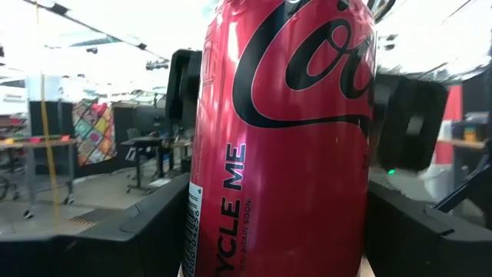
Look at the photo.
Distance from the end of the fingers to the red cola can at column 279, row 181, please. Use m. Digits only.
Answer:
0.040
